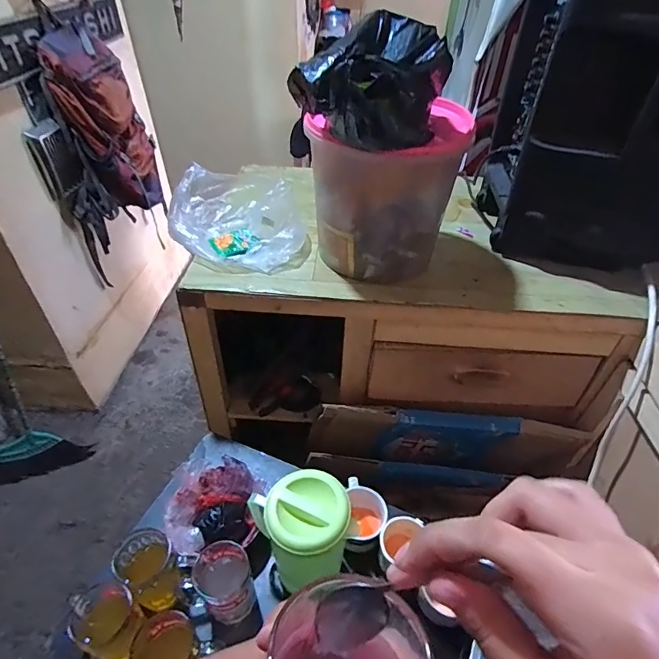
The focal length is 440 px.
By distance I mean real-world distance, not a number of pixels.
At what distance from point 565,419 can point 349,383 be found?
0.452m

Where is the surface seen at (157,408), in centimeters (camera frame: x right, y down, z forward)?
(-73.5, 34.0, 190.1)

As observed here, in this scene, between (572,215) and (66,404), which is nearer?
(572,215)

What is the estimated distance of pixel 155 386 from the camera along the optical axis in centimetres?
203.8

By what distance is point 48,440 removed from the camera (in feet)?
5.537

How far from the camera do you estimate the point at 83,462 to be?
171.8 cm

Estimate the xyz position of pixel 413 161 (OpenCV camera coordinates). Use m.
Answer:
(0.128, -0.255, 0.673)

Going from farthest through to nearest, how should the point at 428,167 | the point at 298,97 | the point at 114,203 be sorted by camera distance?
the point at 114,203 > the point at 428,167 > the point at 298,97

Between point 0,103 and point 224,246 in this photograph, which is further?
point 0,103

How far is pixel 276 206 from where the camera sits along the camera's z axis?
0.804 m

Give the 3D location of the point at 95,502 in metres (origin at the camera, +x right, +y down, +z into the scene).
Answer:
(-0.849, 0.629, 1.612)

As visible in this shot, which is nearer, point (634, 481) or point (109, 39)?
point (634, 481)

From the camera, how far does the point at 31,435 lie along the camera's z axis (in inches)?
64.67

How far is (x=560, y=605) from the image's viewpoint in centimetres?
13.5

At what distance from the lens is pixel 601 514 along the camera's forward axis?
18.7 cm

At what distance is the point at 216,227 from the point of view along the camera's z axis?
895 millimetres

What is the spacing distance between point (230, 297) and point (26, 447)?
1385mm

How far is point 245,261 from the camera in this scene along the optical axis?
785 millimetres

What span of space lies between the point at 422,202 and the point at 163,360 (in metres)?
1.732

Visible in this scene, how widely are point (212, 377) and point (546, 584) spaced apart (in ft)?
2.607

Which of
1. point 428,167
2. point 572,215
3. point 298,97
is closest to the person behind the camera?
point 298,97

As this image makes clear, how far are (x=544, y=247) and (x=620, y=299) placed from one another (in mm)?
161

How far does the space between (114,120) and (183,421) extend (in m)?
1.174
